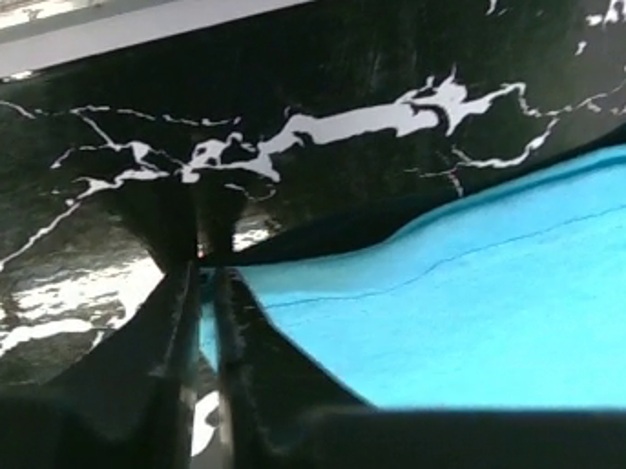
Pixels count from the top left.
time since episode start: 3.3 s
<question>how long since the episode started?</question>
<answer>3.3 s</answer>
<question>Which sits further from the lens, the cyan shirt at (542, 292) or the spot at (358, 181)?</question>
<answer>cyan shirt at (542, 292)</answer>
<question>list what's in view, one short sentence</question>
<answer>A bright blue piece of fabric, a glossy black marble-look surface with white veins, and dark gripper fingers.</answer>
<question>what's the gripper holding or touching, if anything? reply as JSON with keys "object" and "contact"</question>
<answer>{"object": "blue fabric edge", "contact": "appears to be at or between the fingertips"}</answer>
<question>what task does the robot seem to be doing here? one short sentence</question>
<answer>It seems to be handling or folding a piece of fabric on a table.</answer>
